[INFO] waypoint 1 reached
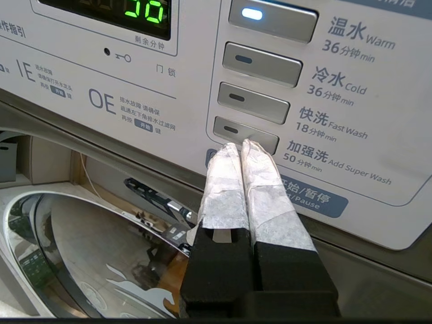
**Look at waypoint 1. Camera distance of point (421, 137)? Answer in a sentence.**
Point (421, 137) is at a depth of 9.9 centimetres.

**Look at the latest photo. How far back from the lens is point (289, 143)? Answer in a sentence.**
The distance between the camera and point (289, 143) comes out to 12.1 centimetres.

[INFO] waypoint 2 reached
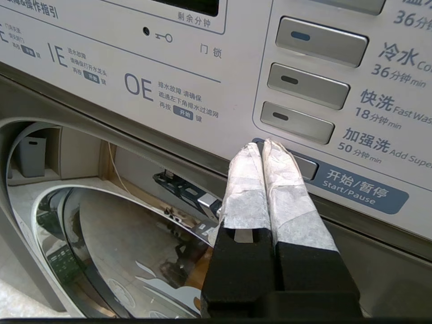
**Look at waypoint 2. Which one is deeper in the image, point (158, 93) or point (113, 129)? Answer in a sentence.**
Of point (113, 129) and point (158, 93), the more remote from the camera is point (113, 129).

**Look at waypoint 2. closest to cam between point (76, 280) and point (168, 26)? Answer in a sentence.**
Between point (76, 280) and point (168, 26), the one closer to the camera is point (168, 26).

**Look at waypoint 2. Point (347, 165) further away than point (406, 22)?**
yep

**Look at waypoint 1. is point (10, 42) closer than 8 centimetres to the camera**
nope

